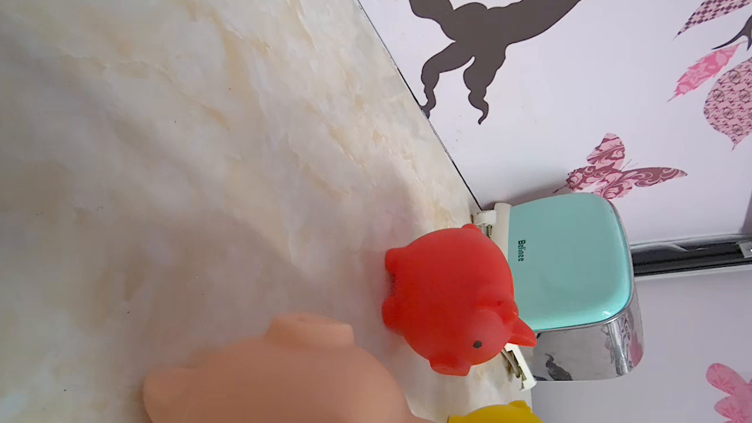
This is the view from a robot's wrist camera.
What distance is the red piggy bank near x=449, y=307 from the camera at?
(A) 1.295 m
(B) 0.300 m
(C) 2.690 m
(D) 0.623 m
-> B
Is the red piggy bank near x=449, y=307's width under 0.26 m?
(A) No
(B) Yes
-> B
